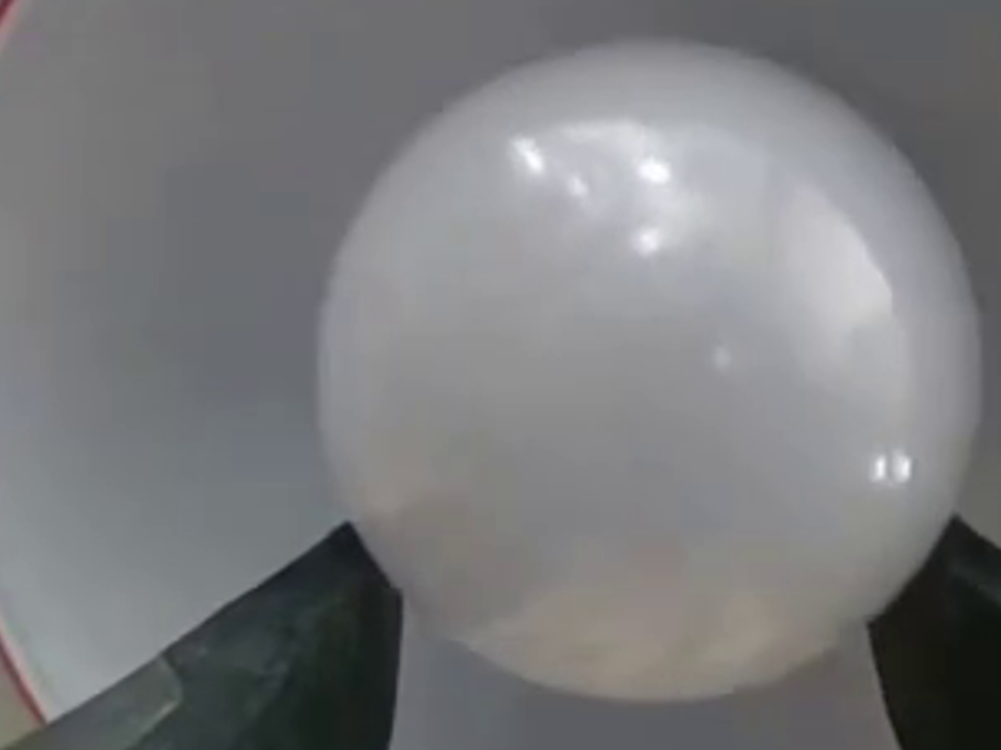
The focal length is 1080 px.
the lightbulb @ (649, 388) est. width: 5.4 centimetres.
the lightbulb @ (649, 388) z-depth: 8.1 centimetres.
